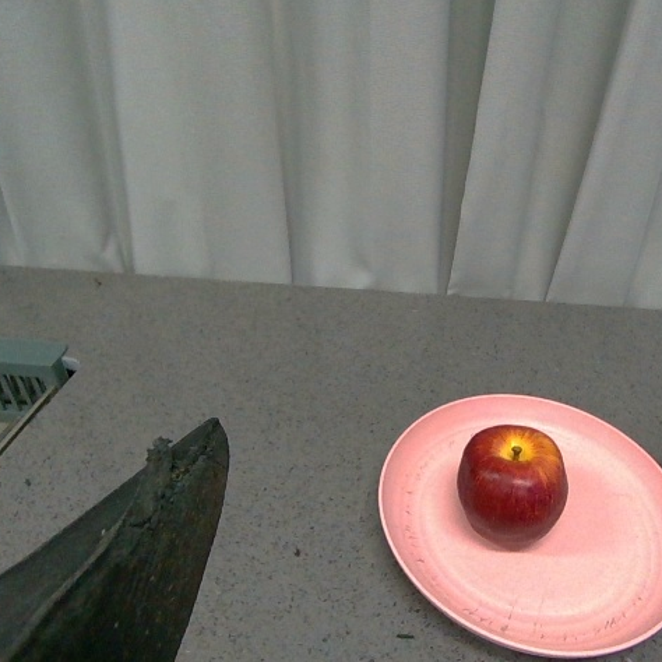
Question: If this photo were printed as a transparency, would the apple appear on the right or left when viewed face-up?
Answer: Right.

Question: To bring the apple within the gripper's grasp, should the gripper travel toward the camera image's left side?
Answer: No.

